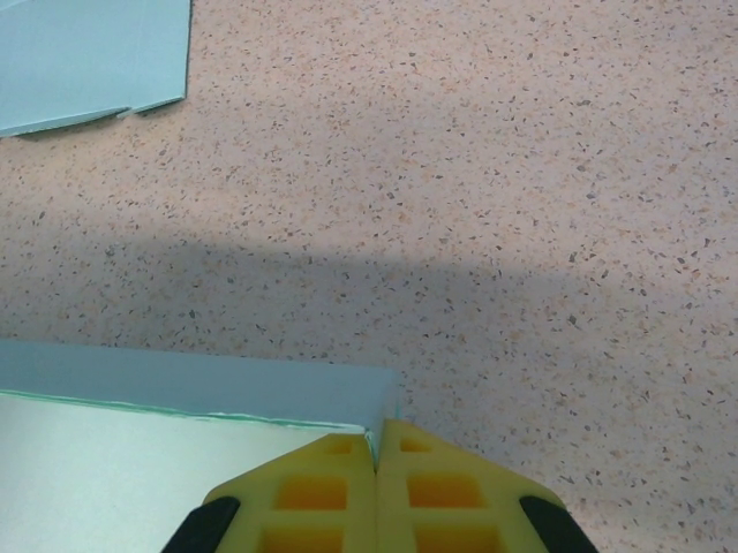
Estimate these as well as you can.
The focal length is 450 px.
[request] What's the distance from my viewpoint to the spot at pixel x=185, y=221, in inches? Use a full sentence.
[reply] The range from the camera to the spot at pixel x=185, y=221 is 10.4 in.
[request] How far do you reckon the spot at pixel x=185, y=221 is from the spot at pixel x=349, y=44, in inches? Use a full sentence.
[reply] The distance from the spot at pixel x=185, y=221 to the spot at pixel x=349, y=44 is 6.3 in.
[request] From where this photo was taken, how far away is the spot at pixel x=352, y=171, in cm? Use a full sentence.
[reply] The distance from the camera to the spot at pixel x=352, y=171 is 25.8 cm.
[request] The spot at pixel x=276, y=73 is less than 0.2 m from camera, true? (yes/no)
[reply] No.
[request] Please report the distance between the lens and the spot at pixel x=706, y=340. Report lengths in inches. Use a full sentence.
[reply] Relative to the camera, the spot at pixel x=706, y=340 sits at a depth of 7.6 in.
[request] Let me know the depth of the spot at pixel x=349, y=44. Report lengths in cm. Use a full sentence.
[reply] The estimated depth of the spot at pixel x=349, y=44 from the camera is 29.8 cm.
